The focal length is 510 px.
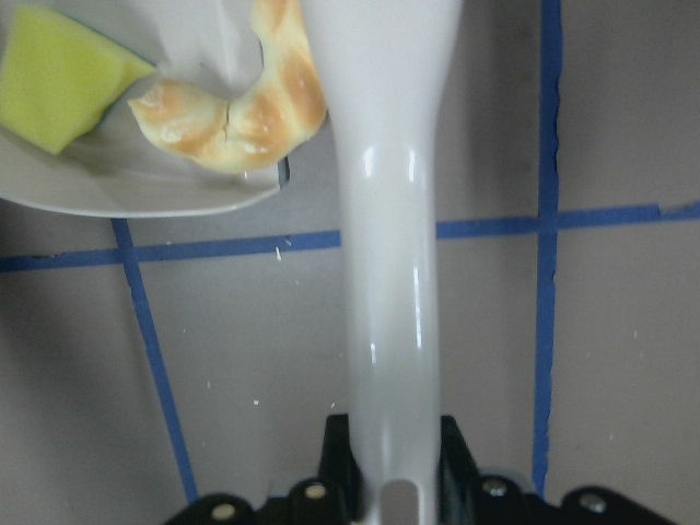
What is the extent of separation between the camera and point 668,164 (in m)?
0.25

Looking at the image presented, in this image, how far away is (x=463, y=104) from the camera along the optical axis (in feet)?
0.82

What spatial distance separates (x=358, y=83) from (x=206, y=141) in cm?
14.2

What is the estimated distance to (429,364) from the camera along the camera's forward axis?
12.6 centimetres

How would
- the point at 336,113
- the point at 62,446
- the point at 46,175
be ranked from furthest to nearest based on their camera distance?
the point at 62,446
the point at 46,175
the point at 336,113

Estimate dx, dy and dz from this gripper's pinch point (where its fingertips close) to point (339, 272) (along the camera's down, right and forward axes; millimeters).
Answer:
(-53, -19, 130)

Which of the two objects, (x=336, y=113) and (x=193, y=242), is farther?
(x=193, y=242)

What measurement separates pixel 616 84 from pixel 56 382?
0.38 metres

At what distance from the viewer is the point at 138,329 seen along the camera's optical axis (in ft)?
1.04

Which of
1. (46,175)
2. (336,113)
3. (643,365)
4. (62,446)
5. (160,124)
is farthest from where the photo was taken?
(62,446)

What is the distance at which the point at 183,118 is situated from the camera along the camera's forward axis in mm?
236

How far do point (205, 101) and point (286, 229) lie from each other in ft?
0.26

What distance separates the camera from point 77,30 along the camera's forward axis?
0.24m

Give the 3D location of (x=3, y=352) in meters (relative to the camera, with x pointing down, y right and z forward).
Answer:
(0.059, -0.232, 0.337)

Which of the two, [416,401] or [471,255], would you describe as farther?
[471,255]

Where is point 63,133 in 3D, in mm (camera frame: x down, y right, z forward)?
(-66, -144, 254)

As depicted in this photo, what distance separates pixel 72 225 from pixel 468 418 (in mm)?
265

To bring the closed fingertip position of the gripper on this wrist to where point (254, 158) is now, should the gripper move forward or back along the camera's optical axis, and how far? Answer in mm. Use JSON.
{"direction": "forward", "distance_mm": 82}

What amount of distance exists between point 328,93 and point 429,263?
0.158 feet

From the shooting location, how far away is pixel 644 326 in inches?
11.04

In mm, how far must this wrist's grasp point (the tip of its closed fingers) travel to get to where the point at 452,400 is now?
161

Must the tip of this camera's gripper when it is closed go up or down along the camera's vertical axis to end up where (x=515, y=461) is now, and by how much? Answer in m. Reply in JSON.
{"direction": "down", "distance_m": 0.067}

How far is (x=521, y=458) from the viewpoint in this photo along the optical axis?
32.0cm

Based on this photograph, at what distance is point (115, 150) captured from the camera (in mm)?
274

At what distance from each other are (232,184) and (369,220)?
16.9 cm

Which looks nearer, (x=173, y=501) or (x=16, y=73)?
(x=16, y=73)

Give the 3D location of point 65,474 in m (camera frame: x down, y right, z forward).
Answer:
(0.154, -0.210, 0.370)
